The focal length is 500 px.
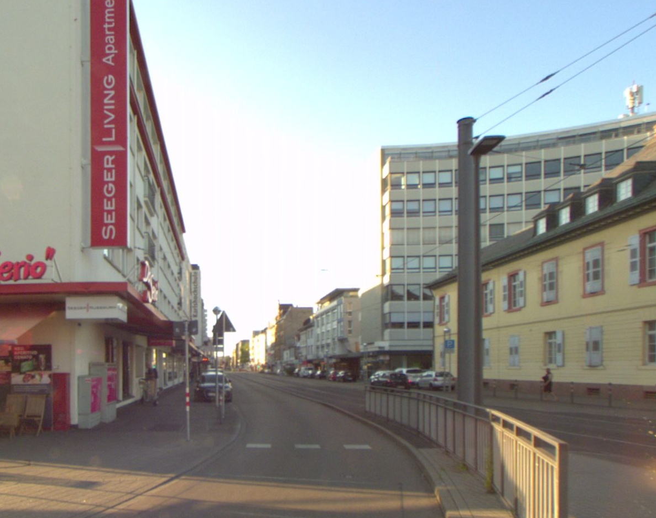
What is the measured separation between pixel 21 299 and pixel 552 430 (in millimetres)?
13514

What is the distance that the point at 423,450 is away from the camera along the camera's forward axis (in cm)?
1003

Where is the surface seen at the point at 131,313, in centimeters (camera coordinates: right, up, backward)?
(-570, -144, -1387)

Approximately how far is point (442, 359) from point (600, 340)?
18.5 m

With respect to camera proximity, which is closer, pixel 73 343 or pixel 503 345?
pixel 73 343

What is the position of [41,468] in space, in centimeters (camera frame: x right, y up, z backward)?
(-485, -345, -723)

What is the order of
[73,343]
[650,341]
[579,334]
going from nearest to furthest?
[73,343] → [650,341] → [579,334]

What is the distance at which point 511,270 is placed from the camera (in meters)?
38.9

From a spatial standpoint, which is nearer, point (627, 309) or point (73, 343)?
point (73, 343)

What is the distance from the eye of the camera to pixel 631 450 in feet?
36.3

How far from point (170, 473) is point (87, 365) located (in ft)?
21.3

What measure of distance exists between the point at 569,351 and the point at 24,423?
2997 centimetres

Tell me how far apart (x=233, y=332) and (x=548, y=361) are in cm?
2406

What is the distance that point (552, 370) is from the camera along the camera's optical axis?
91.0 ft

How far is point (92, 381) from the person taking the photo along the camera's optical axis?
11561mm

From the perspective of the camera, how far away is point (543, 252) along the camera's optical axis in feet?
117

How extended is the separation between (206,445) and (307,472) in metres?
3.38

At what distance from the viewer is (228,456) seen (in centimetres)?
907

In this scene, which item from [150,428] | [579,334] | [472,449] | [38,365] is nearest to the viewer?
[472,449]

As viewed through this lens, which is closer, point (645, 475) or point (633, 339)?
point (645, 475)

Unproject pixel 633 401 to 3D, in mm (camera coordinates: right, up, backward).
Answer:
(13243, -6779, -26692)

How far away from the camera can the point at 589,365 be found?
3069cm

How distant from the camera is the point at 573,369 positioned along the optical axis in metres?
31.8
